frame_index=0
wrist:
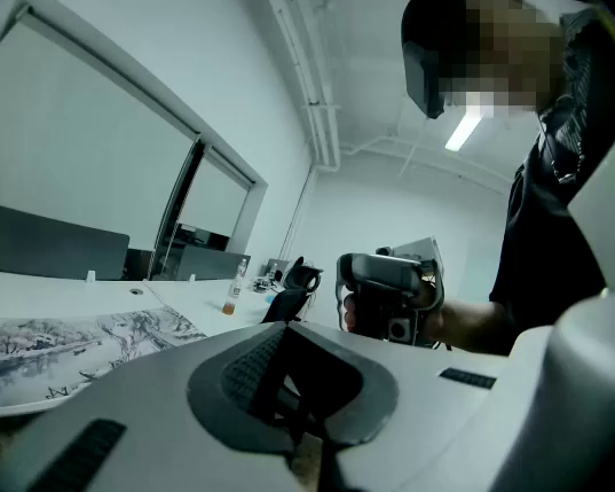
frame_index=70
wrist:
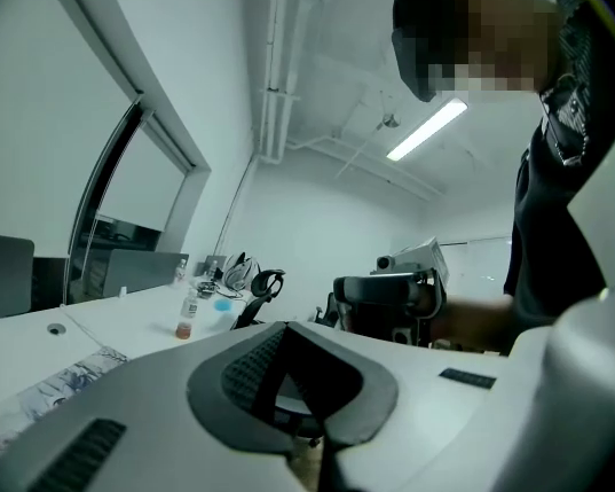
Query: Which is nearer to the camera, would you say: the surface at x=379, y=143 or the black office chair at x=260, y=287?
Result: the black office chair at x=260, y=287
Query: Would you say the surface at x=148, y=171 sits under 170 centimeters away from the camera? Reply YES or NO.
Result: YES
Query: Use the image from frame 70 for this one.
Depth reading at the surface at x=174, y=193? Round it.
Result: 120 centimeters
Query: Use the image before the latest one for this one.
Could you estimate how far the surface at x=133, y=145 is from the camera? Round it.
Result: 56 centimeters
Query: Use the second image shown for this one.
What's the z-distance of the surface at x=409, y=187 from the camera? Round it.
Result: 334 centimeters
